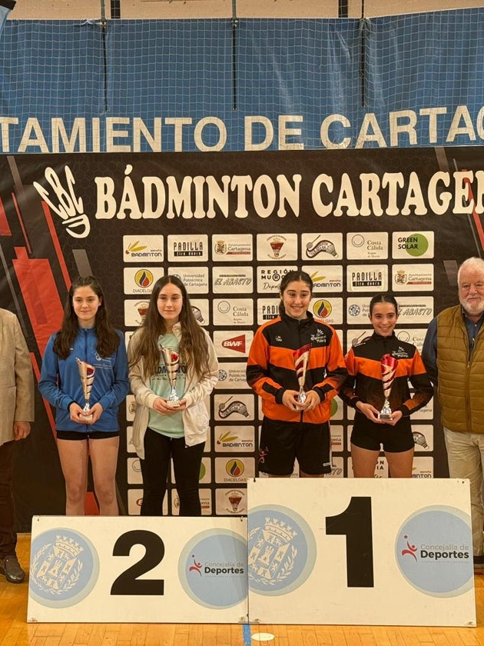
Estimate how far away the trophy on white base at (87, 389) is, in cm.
479.3
